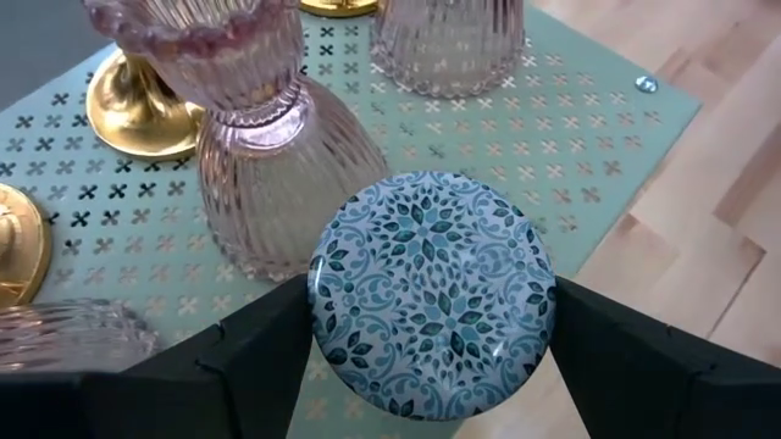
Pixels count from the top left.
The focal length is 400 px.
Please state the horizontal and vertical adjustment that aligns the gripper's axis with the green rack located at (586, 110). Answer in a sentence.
To line the gripper up with the green rack located at (586, 110) in its own frame, it should move 7.0 cm right and 4.4 cm up.
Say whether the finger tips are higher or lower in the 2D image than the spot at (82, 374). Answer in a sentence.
The finger tips are higher in the 2D image.
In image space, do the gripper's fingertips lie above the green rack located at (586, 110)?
No.
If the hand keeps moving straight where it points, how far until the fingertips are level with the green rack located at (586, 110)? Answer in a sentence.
The fingertips would come level with the green rack located at (586, 110) after a forward move of 7.4 cm.
